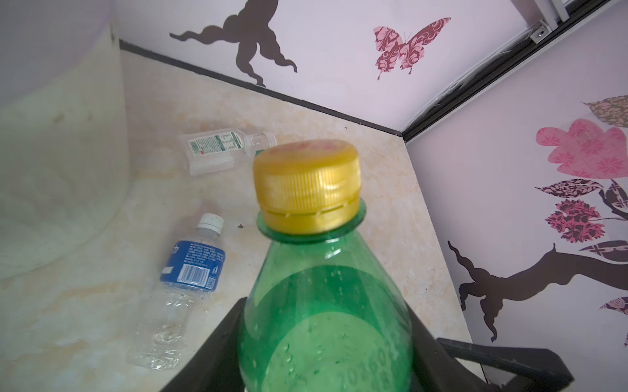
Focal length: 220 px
Does point [224, 55] appear closer to the camera than point [229, 257] in this picture? Return a boolean. Answer: false
Check whether point [524, 64] lies at a greater depth than point [95, 65]. Return a boolean. Answer: true
Point [242, 273] is it farther from camera than point [269, 110]? Return a boolean. Answer: false
How far are point [537, 357] and point [269, 110] from each other (centimetres)? Answer: 51.0
Distance of point [537, 357] from the lens (centimetres)? Answer: 15.0
Say how far point [229, 257] is from point [95, 65]. Measure in centimetres. Answer: 26.9
